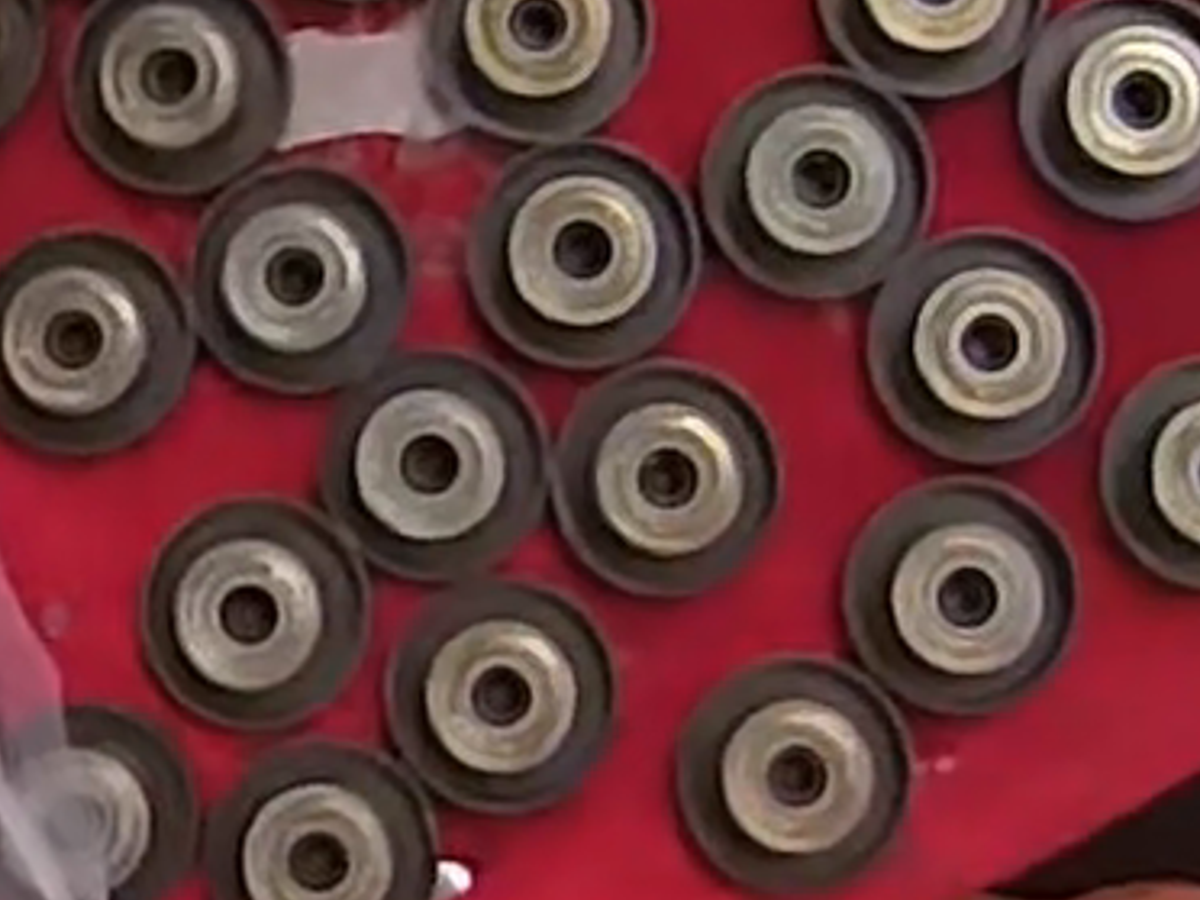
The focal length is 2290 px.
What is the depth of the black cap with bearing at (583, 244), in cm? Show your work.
Opposite edges: (587, 142), (586, 375)
Physical size ~ 3.4 cm
Size in pixels = sqrt((587 - 586)**2 + (375 - 142)**2) = 233 px
Distance = focal length * physical size / size in pixels = 2290 * 3.4 / 233 = 33.4 cm
